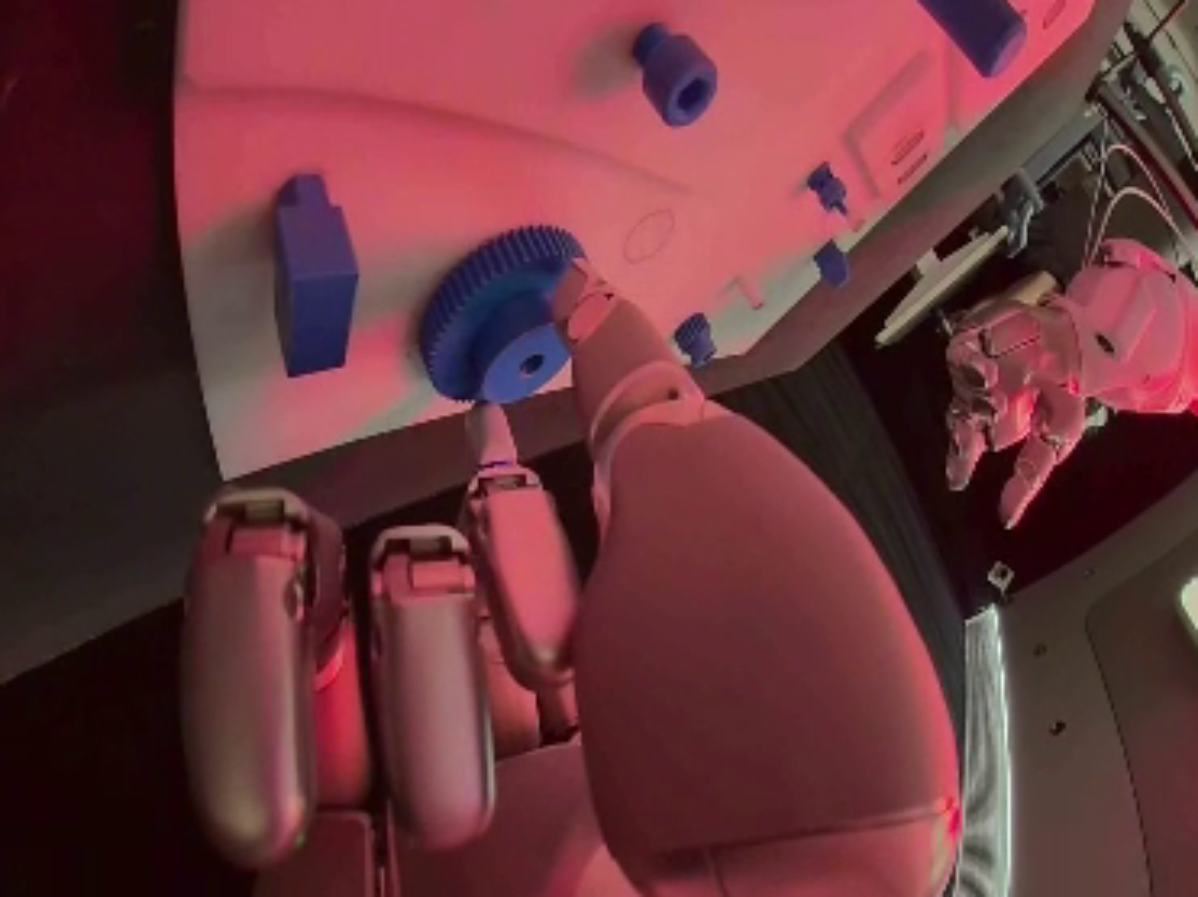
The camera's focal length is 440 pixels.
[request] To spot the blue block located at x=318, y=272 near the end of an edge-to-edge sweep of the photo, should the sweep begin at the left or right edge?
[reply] Right
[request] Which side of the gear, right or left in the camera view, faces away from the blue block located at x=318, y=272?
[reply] Right
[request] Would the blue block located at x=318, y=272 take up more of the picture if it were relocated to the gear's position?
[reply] No
